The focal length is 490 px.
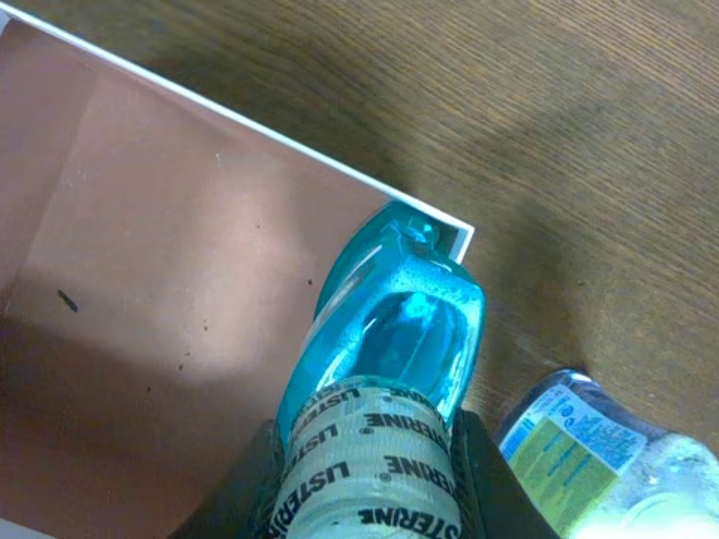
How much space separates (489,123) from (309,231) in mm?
119

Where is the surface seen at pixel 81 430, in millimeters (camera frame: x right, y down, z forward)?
(-158, 92, 269)

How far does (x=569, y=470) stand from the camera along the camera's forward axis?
22.8 cm

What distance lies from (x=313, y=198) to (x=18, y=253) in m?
0.158

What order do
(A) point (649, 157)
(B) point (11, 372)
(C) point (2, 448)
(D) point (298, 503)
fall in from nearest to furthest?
(D) point (298, 503) → (C) point (2, 448) → (B) point (11, 372) → (A) point (649, 157)

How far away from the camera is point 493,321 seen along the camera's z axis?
0.291 m

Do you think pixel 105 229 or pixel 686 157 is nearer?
pixel 105 229

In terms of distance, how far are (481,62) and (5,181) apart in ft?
0.811

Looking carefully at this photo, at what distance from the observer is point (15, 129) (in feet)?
0.657

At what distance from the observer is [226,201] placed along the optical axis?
265 mm

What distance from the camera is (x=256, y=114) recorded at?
26.3cm

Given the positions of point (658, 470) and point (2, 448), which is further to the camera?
point (2, 448)

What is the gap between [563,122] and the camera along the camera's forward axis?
283 millimetres

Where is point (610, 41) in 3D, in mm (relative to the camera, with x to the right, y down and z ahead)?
(143, -130, 280)

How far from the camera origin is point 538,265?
29.0cm

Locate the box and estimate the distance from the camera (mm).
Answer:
[137, 225], 261 mm

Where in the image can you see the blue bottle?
(390,337)

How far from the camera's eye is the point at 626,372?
30.5 cm

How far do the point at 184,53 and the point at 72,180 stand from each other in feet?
0.300
